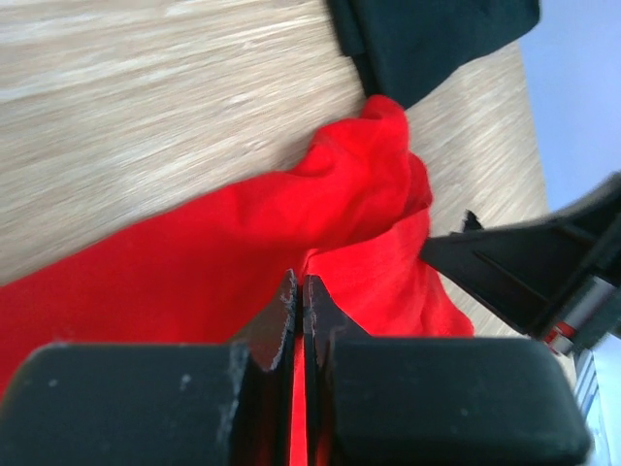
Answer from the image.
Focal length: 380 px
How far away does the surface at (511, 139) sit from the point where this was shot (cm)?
38.0cm
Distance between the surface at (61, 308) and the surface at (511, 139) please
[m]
0.400m
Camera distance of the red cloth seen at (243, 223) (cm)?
17.5cm
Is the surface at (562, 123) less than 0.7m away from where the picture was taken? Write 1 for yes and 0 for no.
1
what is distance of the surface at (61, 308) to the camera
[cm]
13.5cm
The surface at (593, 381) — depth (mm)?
576mm
